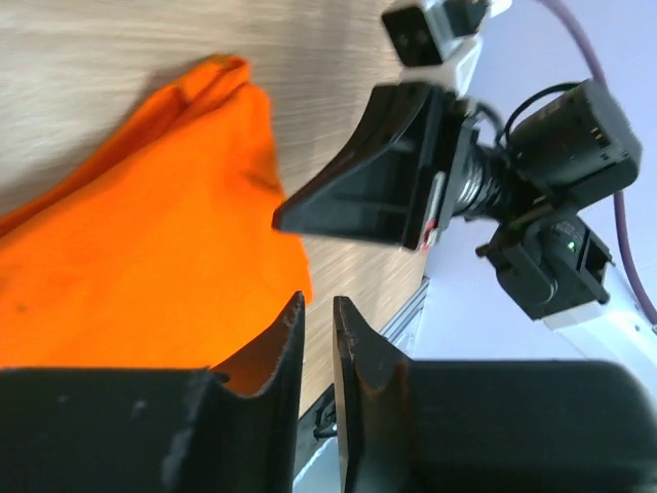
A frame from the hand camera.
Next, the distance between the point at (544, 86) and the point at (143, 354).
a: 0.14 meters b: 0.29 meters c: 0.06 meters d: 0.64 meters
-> d: 0.64 meters
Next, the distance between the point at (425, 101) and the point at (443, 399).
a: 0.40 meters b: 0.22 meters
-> b: 0.22 meters
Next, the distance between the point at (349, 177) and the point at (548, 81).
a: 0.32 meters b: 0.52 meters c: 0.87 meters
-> b: 0.52 meters
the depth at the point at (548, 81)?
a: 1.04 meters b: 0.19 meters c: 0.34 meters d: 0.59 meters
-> d: 0.59 meters
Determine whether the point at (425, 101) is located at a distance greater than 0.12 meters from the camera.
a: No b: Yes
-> b: Yes
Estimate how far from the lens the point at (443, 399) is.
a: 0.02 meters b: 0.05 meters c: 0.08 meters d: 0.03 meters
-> d: 0.03 meters
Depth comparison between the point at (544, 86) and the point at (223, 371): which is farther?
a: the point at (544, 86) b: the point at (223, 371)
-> a: the point at (544, 86)
